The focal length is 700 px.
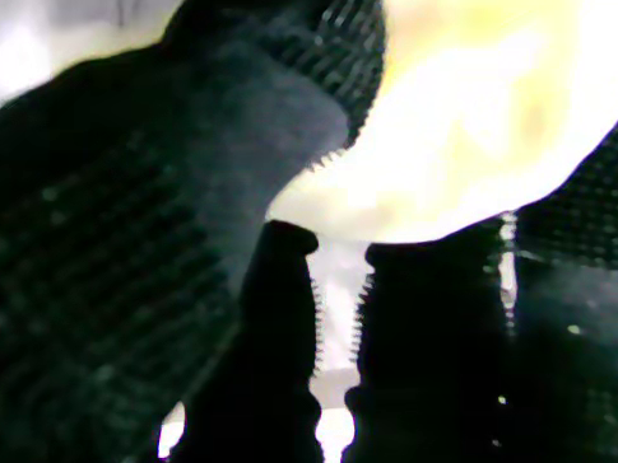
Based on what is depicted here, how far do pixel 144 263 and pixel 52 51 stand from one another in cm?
11.7

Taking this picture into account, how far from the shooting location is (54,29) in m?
0.142

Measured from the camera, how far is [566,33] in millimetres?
90

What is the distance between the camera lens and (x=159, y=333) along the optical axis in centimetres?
5.5

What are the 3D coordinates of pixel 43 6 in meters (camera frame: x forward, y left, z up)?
(0.131, 0.053, 0.045)

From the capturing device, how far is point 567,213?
102 mm

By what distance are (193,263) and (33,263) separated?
0.043ft

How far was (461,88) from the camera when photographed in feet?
0.306

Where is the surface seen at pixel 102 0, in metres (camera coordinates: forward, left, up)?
(0.133, 0.042, 0.047)

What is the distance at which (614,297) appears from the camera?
0.342ft

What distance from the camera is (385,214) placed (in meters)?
0.101

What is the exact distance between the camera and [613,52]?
0.092 meters

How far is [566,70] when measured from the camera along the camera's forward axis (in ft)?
0.301

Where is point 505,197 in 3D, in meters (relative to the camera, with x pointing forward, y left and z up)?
(0.098, -0.025, 0.005)
